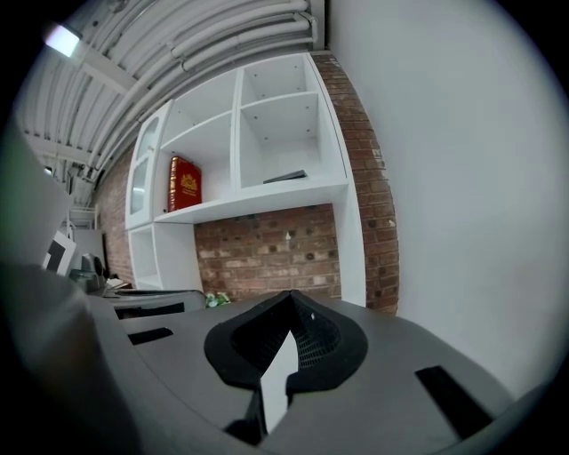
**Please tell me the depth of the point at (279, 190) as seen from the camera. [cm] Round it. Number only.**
32

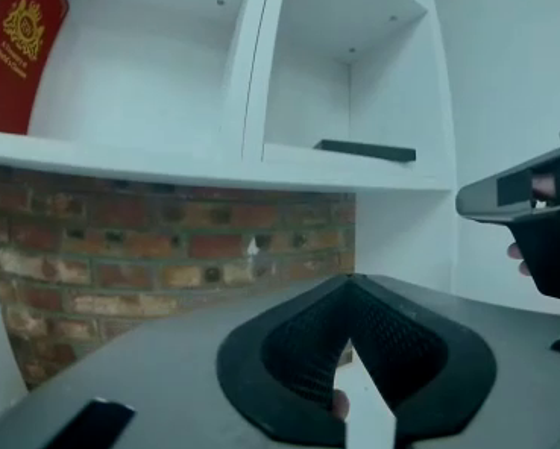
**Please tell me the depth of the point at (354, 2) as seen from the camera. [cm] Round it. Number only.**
25

